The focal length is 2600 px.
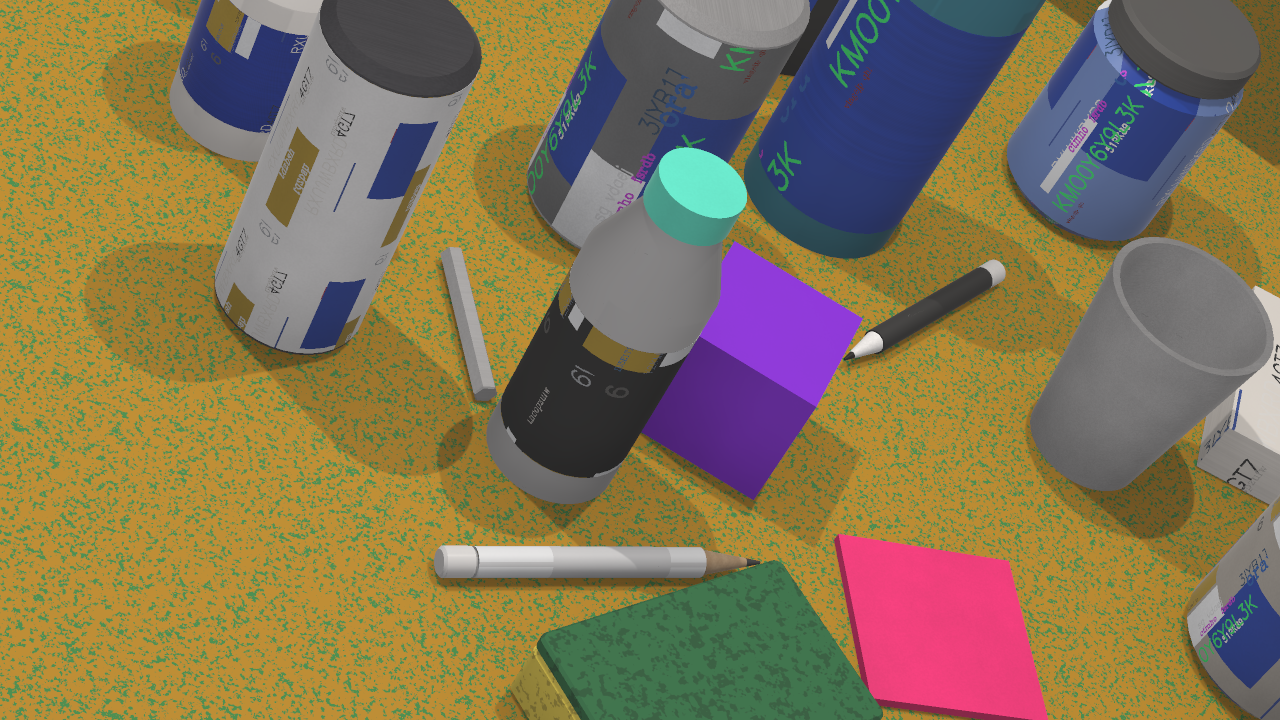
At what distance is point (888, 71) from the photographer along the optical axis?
96.6cm

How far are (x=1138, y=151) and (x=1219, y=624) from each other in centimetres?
21.5

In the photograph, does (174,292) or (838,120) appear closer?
(174,292)

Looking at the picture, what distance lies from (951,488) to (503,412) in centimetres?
18.6

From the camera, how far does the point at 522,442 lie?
87.8cm

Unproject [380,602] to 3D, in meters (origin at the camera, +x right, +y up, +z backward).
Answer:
(-0.083, -0.078, -0.835)

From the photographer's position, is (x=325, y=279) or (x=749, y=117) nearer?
(x=325, y=279)

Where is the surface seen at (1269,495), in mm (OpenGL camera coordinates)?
(249, -54, -1032)

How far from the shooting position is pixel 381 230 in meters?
0.847

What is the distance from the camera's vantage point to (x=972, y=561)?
0.945m

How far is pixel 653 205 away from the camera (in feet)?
2.662

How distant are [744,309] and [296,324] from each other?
0.513ft

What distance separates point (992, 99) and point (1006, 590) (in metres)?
0.283

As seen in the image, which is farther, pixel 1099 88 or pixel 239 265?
pixel 1099 88

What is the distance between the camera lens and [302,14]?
0.892 m

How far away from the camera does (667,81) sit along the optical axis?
0.913 meters

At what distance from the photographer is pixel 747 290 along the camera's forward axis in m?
0.917
